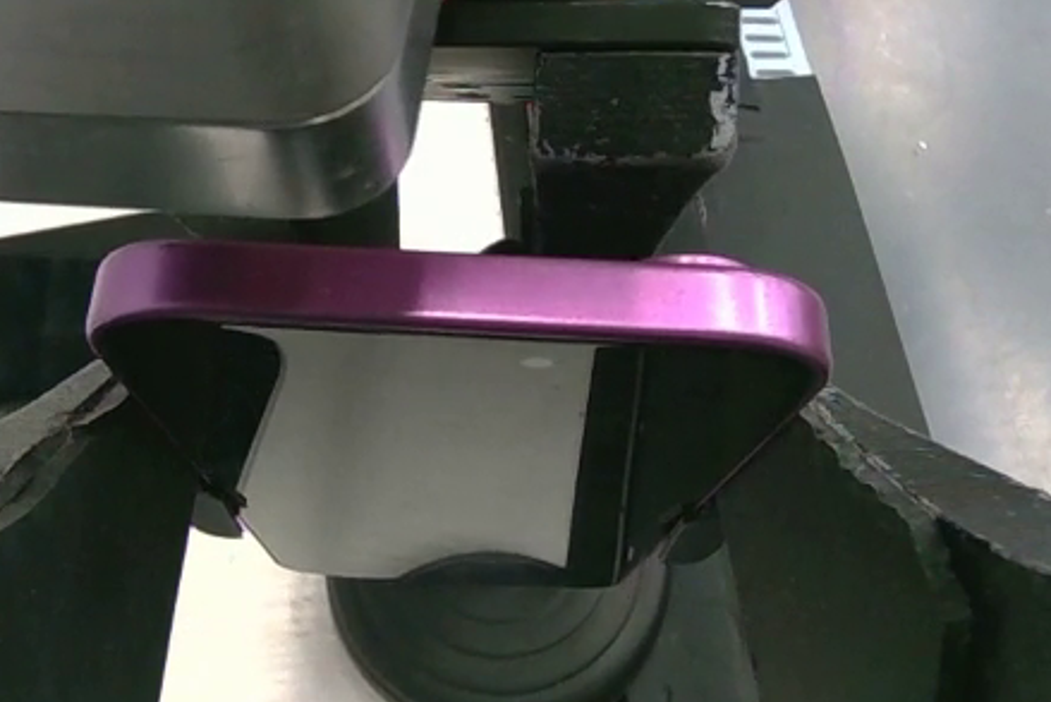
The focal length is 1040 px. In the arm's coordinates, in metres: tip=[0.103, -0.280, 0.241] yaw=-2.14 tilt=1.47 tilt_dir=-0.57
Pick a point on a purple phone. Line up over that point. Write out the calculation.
Purple phone: at (432, 408)
Spot straight below the gripper: (426, 659)
Error right in the picture ≈ -0.004 m
Error up in the picture ≈ -0.022 m (measured in the arm's xy plane; from this camera angle, the point appears above the landing spot)
Picture right, in the arm's axes = (cos(yaw), sin(yaw)) = (cos(-2.14), sin(-2.14)) = (-0.539, -0.842)
Picture up, in the arm's axes = (-sin(yaw), cos(yaw)) = (0.842, -0.539)
Move = error right · picture right + error up · picture up = -0.004 · (-0.539, -0.842) + (-0.022) · (0.842, -0.539) = (-0.016, 0.015) m
New position = tip + move = (0.103, -0.280) + (-0.016, 0.015) = (0.087, -0.265) m
Length of the move = √((-0.016)² + 0.015²) = 0.022 m
Lined up to begin with (within 0.02 m)? 0.022 ≥ 0.02, so no
